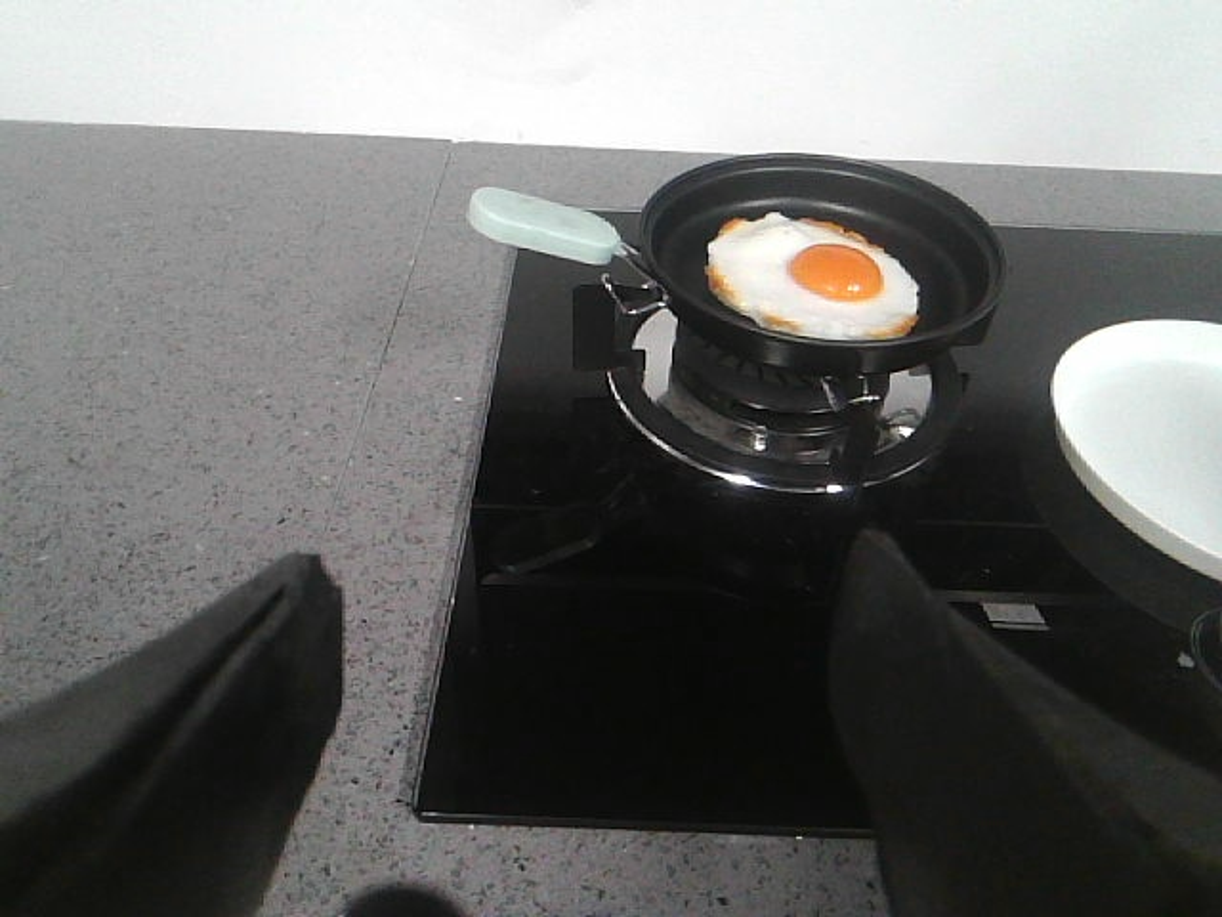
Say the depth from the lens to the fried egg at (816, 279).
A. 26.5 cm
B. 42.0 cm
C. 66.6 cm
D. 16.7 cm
B
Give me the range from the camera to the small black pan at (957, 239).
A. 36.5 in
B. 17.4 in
B
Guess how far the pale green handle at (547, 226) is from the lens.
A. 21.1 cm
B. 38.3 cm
B
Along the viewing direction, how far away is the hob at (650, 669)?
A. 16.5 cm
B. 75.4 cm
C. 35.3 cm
C
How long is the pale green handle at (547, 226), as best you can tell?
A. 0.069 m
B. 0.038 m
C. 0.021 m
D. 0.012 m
A
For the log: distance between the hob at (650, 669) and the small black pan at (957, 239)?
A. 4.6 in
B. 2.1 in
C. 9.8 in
C
